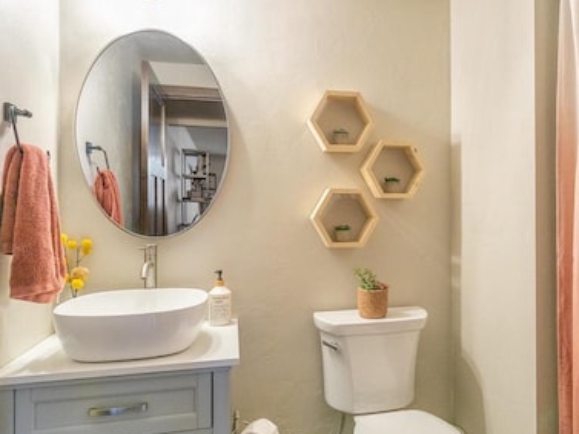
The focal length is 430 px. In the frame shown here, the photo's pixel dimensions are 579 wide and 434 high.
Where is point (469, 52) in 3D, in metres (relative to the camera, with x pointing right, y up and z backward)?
(0.78, 0.71, -1.76)

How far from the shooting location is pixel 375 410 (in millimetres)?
1683

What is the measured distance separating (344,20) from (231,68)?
0.54 metres

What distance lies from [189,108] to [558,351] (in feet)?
5.33

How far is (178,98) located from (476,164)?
1243mm

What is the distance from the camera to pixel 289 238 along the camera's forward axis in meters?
1.87

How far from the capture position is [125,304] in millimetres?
1702

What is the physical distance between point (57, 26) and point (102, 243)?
32.1 inches

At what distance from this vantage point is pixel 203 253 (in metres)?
1.83

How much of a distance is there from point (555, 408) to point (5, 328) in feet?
5.55

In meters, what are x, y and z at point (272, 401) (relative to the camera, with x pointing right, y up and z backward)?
(-0.05, -0.77, -1.85)

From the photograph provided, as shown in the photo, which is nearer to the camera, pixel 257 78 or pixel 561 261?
pixel 561 261

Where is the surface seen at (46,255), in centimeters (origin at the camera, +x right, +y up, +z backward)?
(-65, -11, -133)

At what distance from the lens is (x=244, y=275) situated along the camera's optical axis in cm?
185

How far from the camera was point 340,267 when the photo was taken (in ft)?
6.20

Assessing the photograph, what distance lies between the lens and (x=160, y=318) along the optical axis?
4.33 ft

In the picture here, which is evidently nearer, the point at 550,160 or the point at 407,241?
the point at 550,160

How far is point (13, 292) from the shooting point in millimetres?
1295

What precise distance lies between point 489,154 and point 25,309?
65.8 inches

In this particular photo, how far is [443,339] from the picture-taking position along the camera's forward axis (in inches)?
75.2
